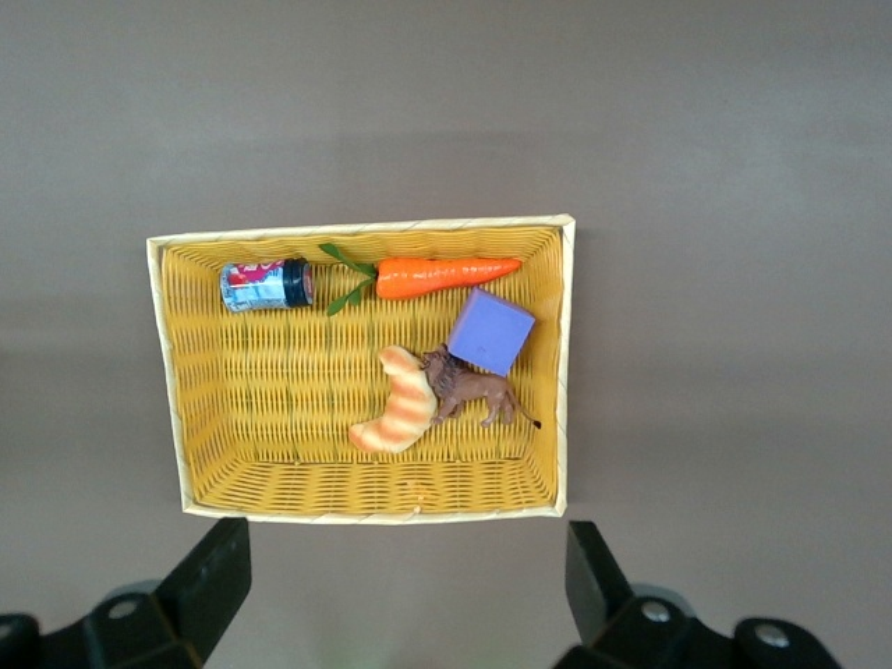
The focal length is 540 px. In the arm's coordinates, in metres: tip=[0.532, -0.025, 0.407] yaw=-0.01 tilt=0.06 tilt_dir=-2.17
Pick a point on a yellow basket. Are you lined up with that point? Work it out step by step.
Yellow basket: at (268, 386)
Going straight down, the gripper lands at: (448, 330)
Gap right in the picture ≈ -0.192 m
Gap up in the picture ≈ -0.059 m
Picture right, in the arm's axes = (cos(yaw), sin(yaw)) = (cos(-0.01), sin(-0.01)) = (1.000, -0.010)
Picture up, in the arm's axes = (-sin(yaw), cos(yaw)) = (0.010, 1.000)
Move = gap right · picture right + gap up · picture up = -0.192 · (1.000, -0.010) + (-0.059) · (0.010, 1.000) = (-0.193, -0.057) m
Target = tip + move = (0.532, -0.025) + (-0.193, -0.057) = (0.339, -0.082) m
Length of the move = √((-0.193)² + (-0.057)²) = 0.201 m
Lined up (within 0.02 m)? 0.201 ≥ 0.02, so no
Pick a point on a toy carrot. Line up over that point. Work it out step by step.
Toy carrot: at (404, 278)
Going straight down, the gripper lands at: (448, 330)
Gap right in the picture ≈ -0.040 m
Gap up in the picture ≈ 0.056 m
Picture right, in the arm's axes = (cos(yaw), sin(yaw)) = (cos(-0.01), sin(-0.01)) = (1.000, -0.010)
Picture up, in the arm's axes = (-sin(yaw), cos(yaw)) = (0.010, 1.000)
Move = gap right · picture right + gap up · picture up = -0.040 · (1.000, -0.010) + 0.056 · (0.010, 1.000) = (-0.039, 0.056) m
Target = tip + move = (0.532, -0.025) + (-0.039, 0.056) = (0.493, 0.031) m
Length of the move = √((-0.039)² + 0.056²) = 0.068 m
Lined up before the move (within 0.02 m)? 0.068 ≥ 0.02, so no
